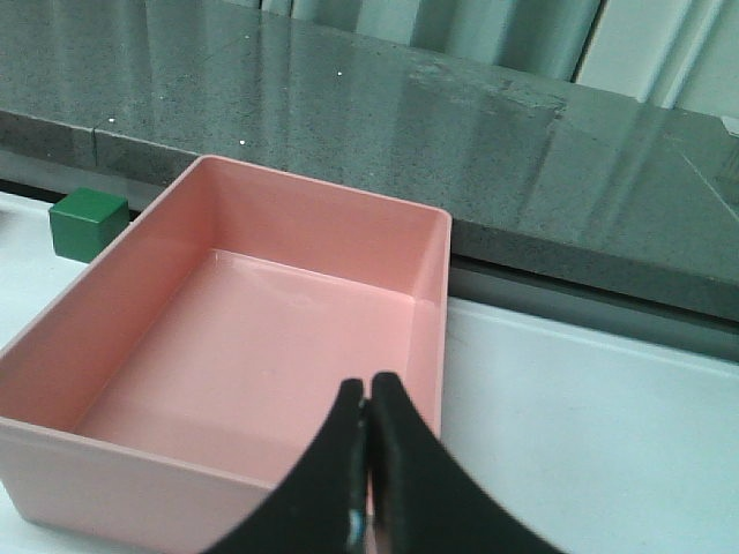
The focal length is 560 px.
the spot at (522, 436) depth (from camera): 0.44 metres
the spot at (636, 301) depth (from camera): 0.56 metres
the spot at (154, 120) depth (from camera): 0.58 metres
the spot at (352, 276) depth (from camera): 0.56 metres
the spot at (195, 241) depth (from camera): 0.53 metres
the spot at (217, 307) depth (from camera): 0.50 metres
